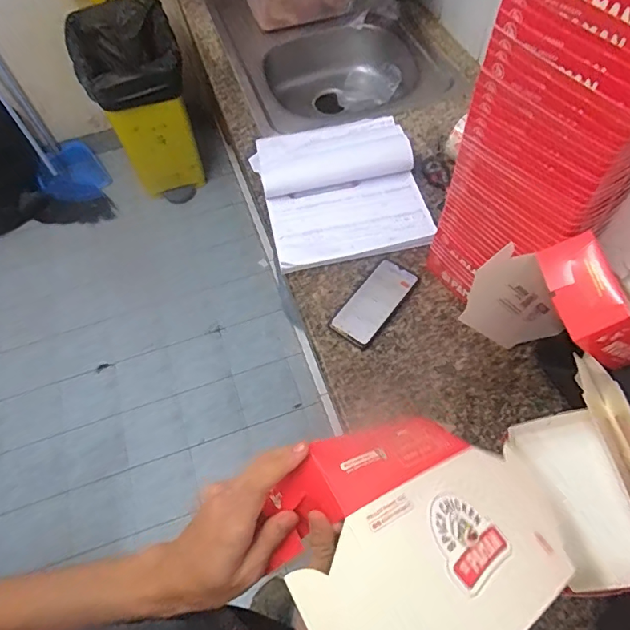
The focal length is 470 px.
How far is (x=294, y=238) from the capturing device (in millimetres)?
877

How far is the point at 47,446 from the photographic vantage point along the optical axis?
1.607 metres

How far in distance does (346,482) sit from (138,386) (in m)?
1.504

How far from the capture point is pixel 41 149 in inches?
84.37

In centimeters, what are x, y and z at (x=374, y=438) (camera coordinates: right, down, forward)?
(5.1, 10.6, 40.5)

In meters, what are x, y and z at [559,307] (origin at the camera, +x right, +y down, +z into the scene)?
(0.275, -0.009, 0.529)

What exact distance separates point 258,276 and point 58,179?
110.8 cm

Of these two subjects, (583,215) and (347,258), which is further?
(347,258)

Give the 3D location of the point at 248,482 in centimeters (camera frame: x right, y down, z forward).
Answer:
(-5.0, 12.6, 35.5)

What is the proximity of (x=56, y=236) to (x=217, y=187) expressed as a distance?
75.1 cm

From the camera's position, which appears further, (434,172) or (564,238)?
(434,172)

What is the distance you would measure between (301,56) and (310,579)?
4.269 feet

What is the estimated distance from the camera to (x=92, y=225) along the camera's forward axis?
217.8 cm

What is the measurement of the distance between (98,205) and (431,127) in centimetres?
176.0

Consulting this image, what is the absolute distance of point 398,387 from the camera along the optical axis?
738mm

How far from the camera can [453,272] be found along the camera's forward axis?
76.7 centimetres

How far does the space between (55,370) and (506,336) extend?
1.644 meters

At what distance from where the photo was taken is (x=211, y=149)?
224.9 centimetres

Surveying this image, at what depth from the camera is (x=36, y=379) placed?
5.711 feet

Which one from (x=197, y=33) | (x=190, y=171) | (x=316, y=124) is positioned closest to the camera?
(x=316, y=124)

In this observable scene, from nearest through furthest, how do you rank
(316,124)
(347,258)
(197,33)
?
(347,258) → (316,124) → (197,33)

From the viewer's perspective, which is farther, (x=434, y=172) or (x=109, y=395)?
(x=109, y=395)

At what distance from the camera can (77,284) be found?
1.945 metres
